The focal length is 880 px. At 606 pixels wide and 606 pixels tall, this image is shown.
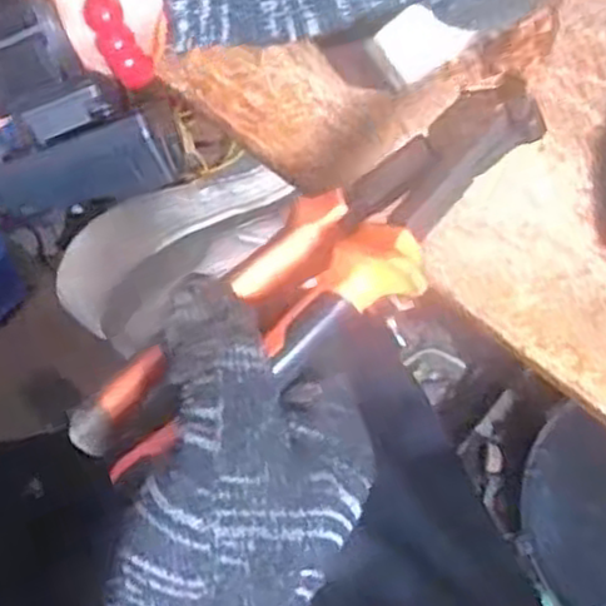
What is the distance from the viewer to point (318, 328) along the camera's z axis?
29.4 centimetres

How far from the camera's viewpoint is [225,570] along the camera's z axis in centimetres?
25.5

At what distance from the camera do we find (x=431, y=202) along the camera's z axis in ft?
0.99

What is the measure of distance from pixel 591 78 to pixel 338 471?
0.20 m

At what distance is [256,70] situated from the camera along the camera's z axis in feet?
1.19

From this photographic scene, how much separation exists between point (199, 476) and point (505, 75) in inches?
6.58

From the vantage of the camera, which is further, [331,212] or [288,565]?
[331,212]

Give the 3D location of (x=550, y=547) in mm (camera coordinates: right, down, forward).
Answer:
(275, 276, 1029)

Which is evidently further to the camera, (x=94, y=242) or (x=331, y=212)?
(x=94, y=242)

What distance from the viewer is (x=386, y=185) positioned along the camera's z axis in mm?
315

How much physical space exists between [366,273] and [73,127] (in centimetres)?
11.5

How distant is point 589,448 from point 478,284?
0.75 meters

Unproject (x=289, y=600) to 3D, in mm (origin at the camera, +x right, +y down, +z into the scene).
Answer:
(-5, 90, 269)

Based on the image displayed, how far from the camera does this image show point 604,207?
355 mm

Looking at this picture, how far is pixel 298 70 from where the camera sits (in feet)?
1.20

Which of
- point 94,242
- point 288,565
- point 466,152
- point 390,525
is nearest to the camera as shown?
point 288,565

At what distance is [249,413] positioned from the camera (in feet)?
0.87

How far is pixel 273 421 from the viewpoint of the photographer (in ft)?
0.88

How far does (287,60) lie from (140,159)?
9.0 centimetres

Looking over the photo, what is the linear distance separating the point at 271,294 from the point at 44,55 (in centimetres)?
11.4

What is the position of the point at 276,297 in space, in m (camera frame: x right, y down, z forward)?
(-0.010, -0.002, 0.321)

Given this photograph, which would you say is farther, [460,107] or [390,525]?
[390,525]

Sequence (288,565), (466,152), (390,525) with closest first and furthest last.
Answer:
(288,565) < (466,152) < (390,525)
